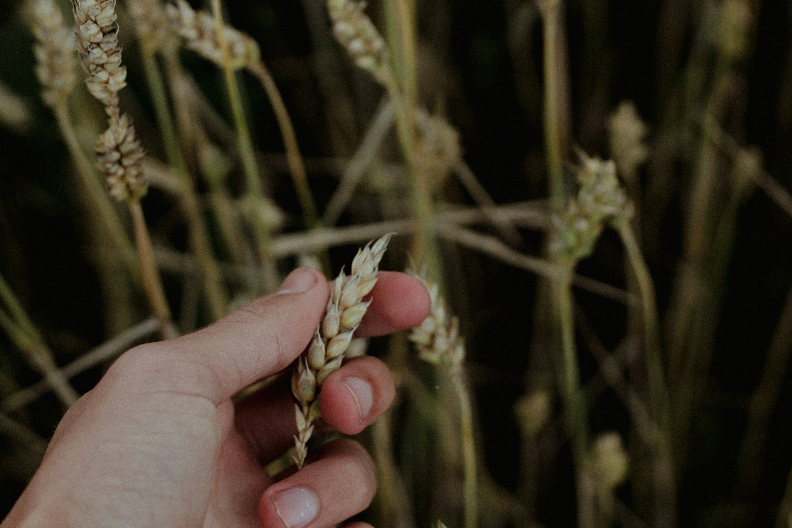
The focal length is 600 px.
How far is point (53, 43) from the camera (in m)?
0.193
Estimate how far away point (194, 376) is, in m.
0.167
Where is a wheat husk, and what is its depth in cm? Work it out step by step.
Location: (332, 340)
Edge pixels: (295, 463), (388, 233)
Size in pixels = √((388 - 295)² + (463 - 233)²) = 248 px
Actual size ≈ 7.0 cm
Depth = focal length · actual size / size in pixels = 600 · 7.0 / 248 = 16.9 cm
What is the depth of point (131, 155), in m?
0.172
